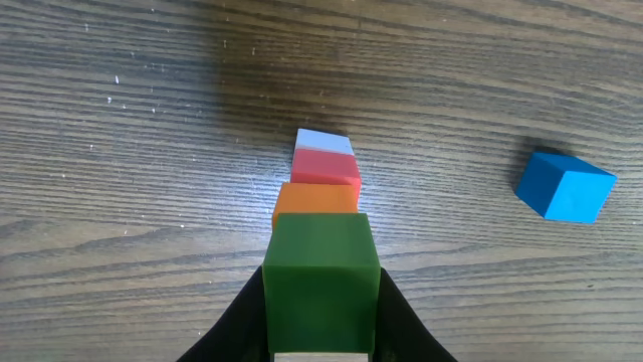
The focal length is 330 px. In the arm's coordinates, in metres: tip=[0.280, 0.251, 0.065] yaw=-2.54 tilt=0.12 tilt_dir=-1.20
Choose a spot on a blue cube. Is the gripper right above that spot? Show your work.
Blue cube: at (565, 188)
Going straight down, the gripper lands at: (321, 285)
Gap right in the image ≈ 0.115 m
Gap up in the image ≈ 0.008 m
Image right, in the arm's axes = (cos(yaw), sin(yaw)) = (cos(-2.54), sin(-2.54)) = (-0.824, -0.566)
Image up, in the arm's axes = (-sin(yaw), cos(yaw)) = (0.566, -0.824)
Move = gap right · image right + gap up · image up = 0.115 · (-0.824, -0.566) + 0.008 · (0.566, -0.824) = (-0.090, -0.072) m
Target = tip + move = (0.280, 0.251) + (-0.090, -0.072) = (0.190, 0.179) m
Length of the move = √((-0.090)² + (-0.072)²) = 0.115 m
Lined up (within 0.02 m)? 0.115 ≥ 0.02, so no
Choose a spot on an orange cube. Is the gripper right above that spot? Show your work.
Orange cube: at (316, 197)
Going straight down, the gripper lands at: (321, 285)
Gap right in the image ≈ -0.001 m
Gap up in the image ≈ 0.023 m
Image right, in the arm's axes = (cos(yaw), sin(yaw)) = (cos(-2.54), sin(-2.54)) = (-0.824, -0.566)
Image up, in the arm's axes = (-sin(yaw), cos(yaw)) = (0.566, -0.824)
Move = gap right · image right + gap up · image up = -0.001 · (-0.824, -0.566) + 0.023 · (0.566, -0.824) = (0.014, -0.018) m
Target = tip + move = (0.280, 0.251) + (0.014, -0.018) = (0.294, 0.233) m
Length of the move = √(0.014² + (-0.018)²) = 0.023 m
Lined up (within 0.02 m)? 0.023 ≥ 0.02, so no
